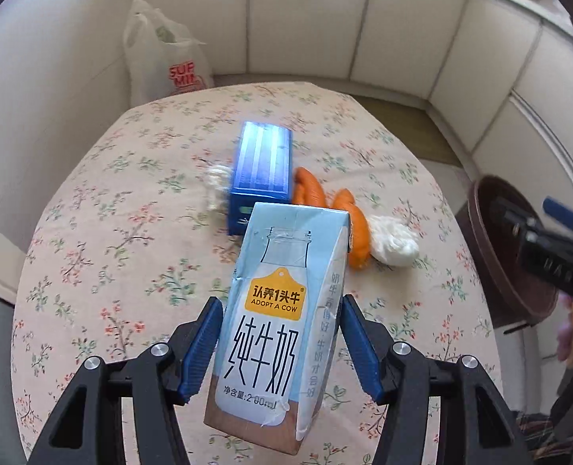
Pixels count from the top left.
1. is the crumpled white tissue at (393, 241) further away than 10 cm from cam
Yes
2. Which one is deeper in the image, the pale-blue milk carton at (276, 320) or the floral desk at (134, 225)? Answer in a sentence.
The floral desk is further.
3. The spot at (370, 131) — depth (centimetres)? Answer in a sentence.
That's 35.9 cm.
4. How much distance separates the camera from the blue box at (264, 173) (centimetres)? Tell me briefly.
Estimated at 23.1 cm.
5. camera to the spot at (172, 70) distance pls
(in centimetres) Tell me briefly.
Roughly 57.4 cm.
6. What's the depth to the spot at (392, 178) (centimetres)? Answer in a sentence.
I'd estimate 30.8 cm.
7. Need the farther of the spot at (393, 200) and the spot at (385, 43) from the camera. Answer in a sentence.
The spot at (385, 43) is further away.
